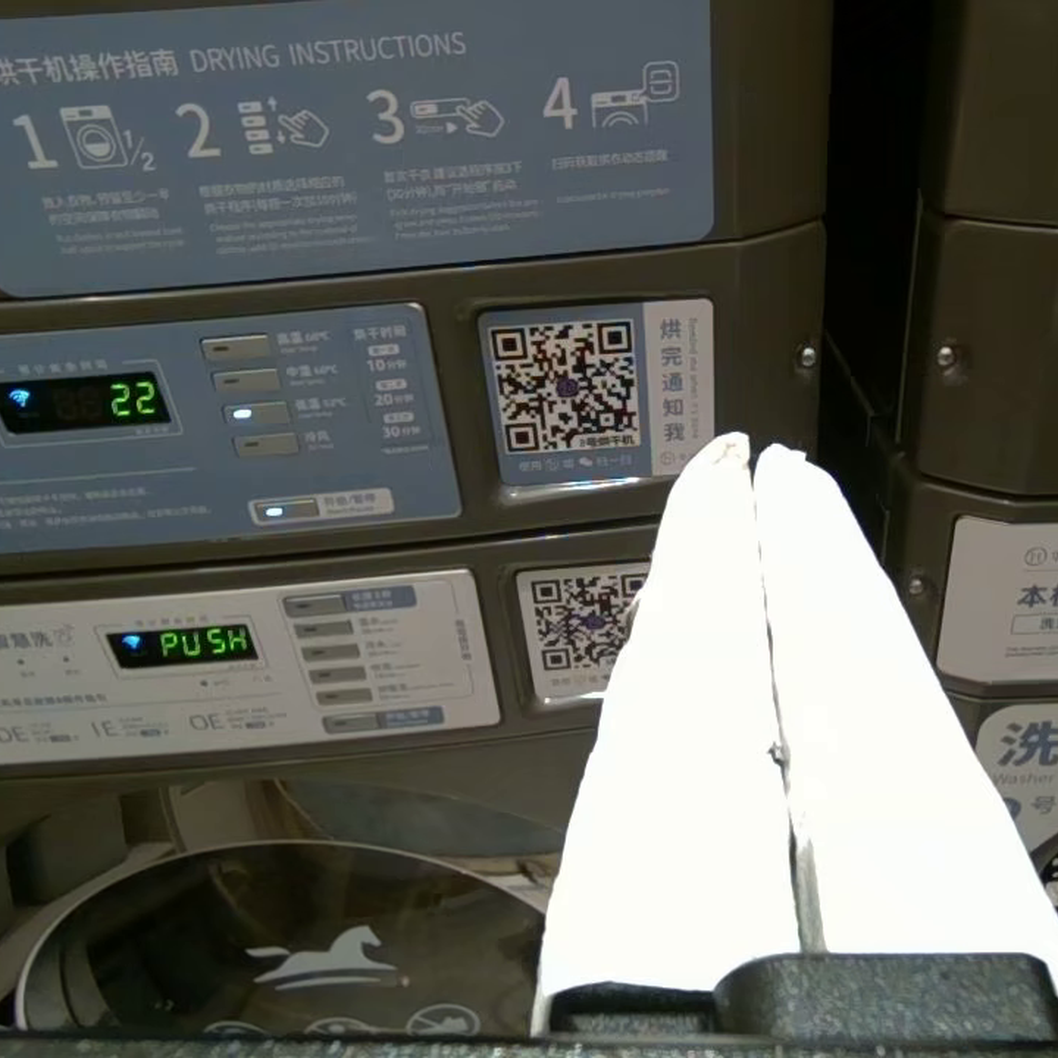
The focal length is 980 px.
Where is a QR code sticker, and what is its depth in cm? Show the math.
Position in the image: (567, 394)
Endpoints: (496, 391), (636, 381)
Size in pixels = √((636 - 496)² + (391 - 381)²) = 140 px
Actual size ≈ 6.1 cm
Depth = focal length × actual size / size in pixels = 980 × 6.1 / 140 = 42.7 cm
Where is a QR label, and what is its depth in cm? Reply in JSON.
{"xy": [575, 600], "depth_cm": 49.6}
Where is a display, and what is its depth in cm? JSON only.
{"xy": [46, 406], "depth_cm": 41.1}
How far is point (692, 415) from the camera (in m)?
0.44
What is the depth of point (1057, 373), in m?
0.44
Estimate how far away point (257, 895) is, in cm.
63.4
